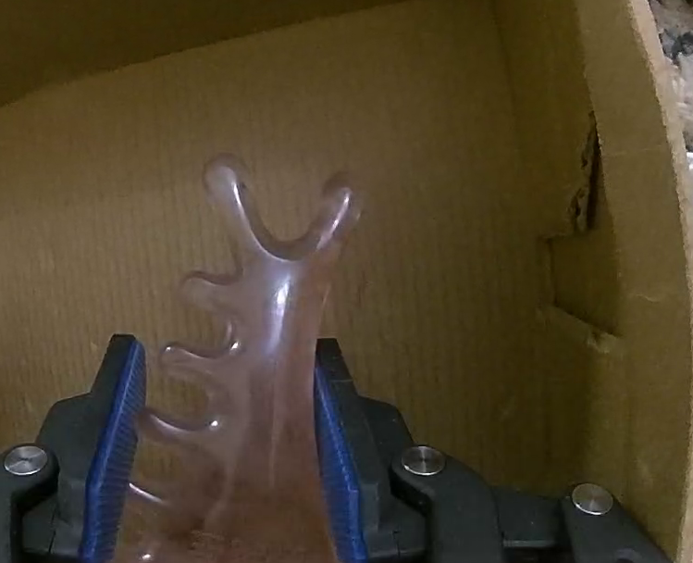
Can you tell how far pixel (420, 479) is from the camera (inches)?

roughly 3.2 in

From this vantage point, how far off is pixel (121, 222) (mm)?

roughly 179 mm

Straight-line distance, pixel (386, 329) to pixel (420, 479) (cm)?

roughly 8.6 cm

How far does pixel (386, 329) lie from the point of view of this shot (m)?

roughly 0.165 m

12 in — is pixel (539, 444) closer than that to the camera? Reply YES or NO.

YES

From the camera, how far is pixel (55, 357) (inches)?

roughly 7.3 in

